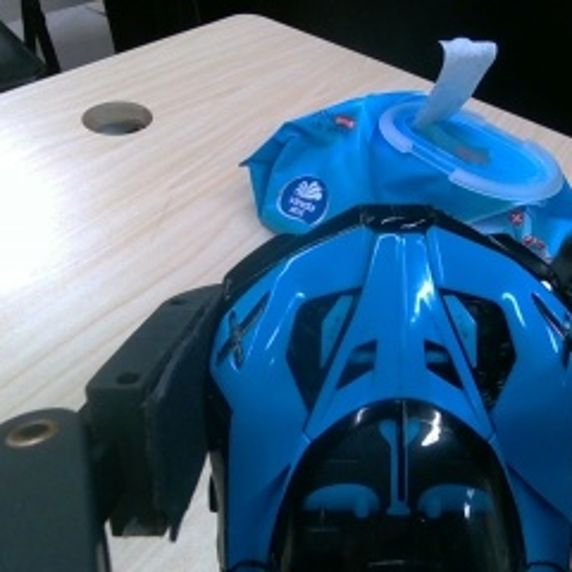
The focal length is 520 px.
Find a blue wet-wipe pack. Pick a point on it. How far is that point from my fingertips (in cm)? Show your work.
Where the fingertips would meet: at (388, 321), depth ≈ 11.4 cm
Blue wet-wipe pack: at (351, 156), depth ≈ 27.7 cm
Forward = object depth - fingertip depth = 27.7 - 11.4 = 16.3 cm
Right of the fingertips ≈ -0.6 cm
Down from the fingertips ≈ -7.7 cm
Distance = sqrt(forward^2 + right^2 + down^2) = sqrt(16.3^2 + (-0.6)^2 + (-7.7)^2) = 18.0 cm
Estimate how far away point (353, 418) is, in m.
0.07
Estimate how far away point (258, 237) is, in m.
0.32
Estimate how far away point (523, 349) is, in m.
0.08
